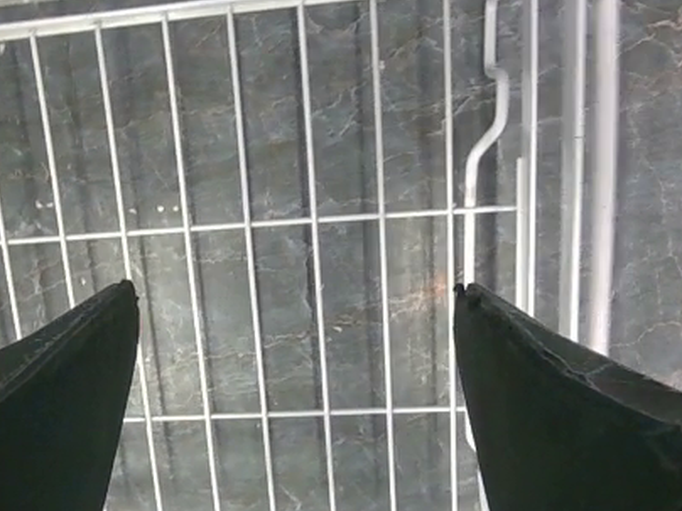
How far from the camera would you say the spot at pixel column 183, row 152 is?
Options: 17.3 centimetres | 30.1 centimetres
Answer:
30.1 centimetres
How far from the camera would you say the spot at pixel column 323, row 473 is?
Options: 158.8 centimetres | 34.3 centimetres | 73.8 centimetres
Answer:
34.3 centimetres
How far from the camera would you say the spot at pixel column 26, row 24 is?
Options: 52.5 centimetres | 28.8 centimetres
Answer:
28.8 centimetres
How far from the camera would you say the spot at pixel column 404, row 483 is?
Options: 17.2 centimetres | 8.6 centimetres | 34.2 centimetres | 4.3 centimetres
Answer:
34.2 centimetres
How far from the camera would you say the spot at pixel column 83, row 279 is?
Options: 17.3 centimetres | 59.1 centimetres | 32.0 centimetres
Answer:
32.0 centimetres
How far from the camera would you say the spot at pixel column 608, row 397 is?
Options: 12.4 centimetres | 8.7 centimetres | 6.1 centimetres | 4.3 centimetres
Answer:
8.7 centimetres
